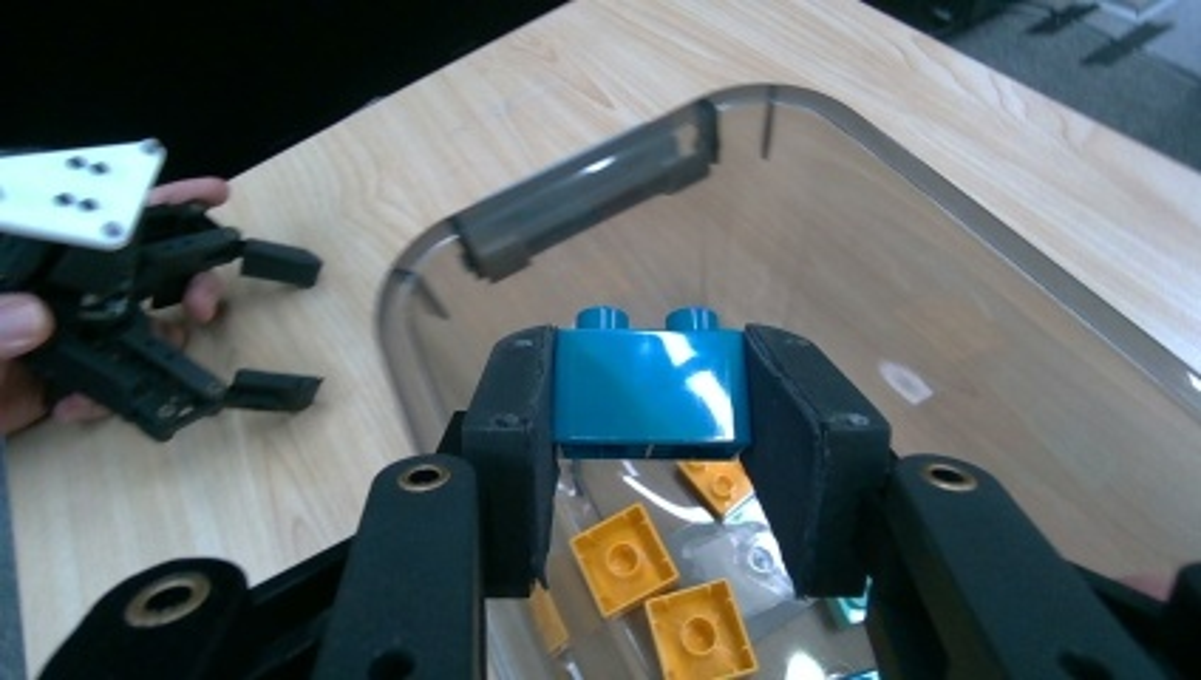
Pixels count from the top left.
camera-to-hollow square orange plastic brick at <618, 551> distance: 24 centimeters
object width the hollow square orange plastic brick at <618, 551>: 3 centimeters
